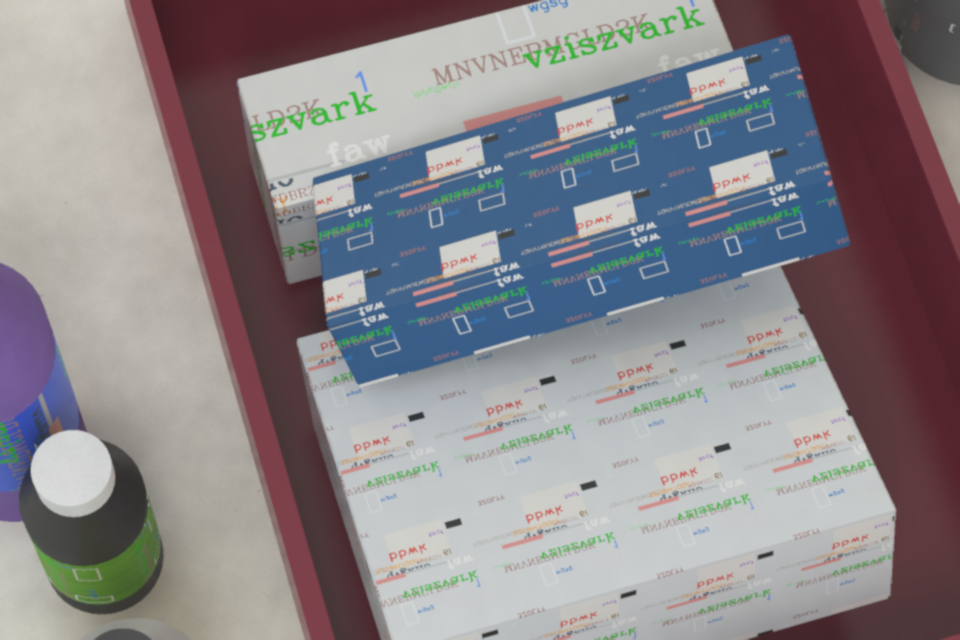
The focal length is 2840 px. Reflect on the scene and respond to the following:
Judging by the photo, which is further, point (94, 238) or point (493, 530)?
point (94, 238)

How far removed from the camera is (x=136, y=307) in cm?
121.1

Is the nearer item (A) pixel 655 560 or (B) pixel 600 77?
(A) pixel 655 560

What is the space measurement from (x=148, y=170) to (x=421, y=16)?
14.0 cm

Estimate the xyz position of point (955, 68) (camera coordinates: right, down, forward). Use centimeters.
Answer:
(20.7, -10.9, 123.6)

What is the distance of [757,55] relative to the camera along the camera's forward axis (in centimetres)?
112.3

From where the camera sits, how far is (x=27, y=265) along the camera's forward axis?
1218 mm

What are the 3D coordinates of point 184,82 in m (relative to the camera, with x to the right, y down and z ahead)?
(-0.130, -0.104, 1.248)

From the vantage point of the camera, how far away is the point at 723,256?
109.2 cm

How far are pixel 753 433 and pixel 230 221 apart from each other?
0.862 ft

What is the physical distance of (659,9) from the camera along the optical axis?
1188mm

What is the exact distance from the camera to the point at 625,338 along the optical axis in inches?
44.49

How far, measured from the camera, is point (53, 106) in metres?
1.246

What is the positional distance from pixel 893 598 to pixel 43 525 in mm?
347

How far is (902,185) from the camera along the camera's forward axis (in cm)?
119.4

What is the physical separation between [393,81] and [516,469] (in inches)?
7.18
